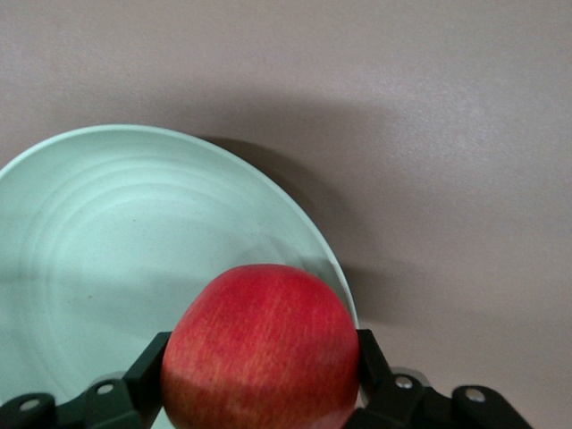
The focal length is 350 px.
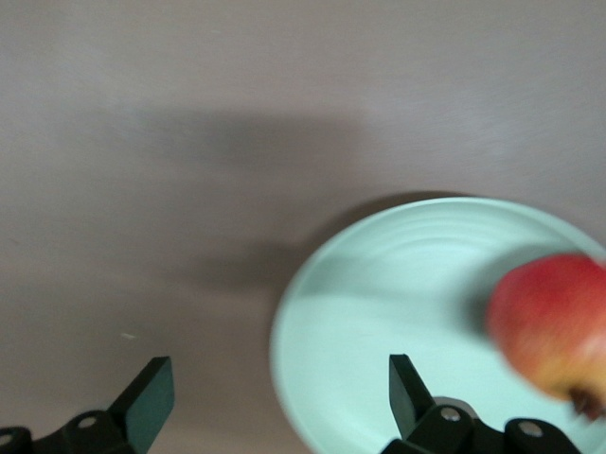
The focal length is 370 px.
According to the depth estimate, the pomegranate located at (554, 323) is 18.4 cm from the camera.
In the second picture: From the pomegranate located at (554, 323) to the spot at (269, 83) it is 21.4 cm.
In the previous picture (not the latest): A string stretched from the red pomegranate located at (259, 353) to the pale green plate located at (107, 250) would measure 13.5 cm.
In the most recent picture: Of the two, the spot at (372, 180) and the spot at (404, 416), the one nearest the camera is the spot at (404, 416).
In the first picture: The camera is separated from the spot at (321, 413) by 10.9 cm.
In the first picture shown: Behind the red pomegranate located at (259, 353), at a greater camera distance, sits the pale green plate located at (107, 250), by 9.2 cm.
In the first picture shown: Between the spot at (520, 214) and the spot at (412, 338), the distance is 8.5 cm.
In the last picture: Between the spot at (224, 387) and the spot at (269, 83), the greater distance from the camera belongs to the spot at (224, 387).
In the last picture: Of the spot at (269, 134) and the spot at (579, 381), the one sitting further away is the spot at (269, 134).
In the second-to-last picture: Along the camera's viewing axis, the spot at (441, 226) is 17.6 cm out.
